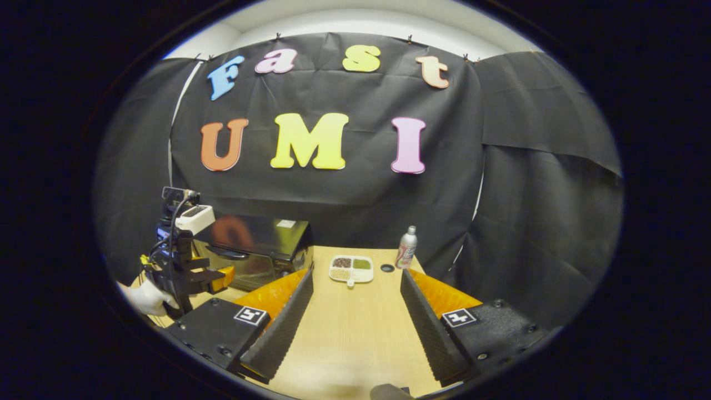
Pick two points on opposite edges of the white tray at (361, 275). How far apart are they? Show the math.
Real size ≈ 16.3 cm
Edge pixels: (329, 267), (373, 270)
Size in the image = sqrt((373 - 329)^2 + (270 - 267)^2) = 44 px
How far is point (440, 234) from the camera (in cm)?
84.0
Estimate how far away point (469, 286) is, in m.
0.72
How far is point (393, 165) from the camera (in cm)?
74.9
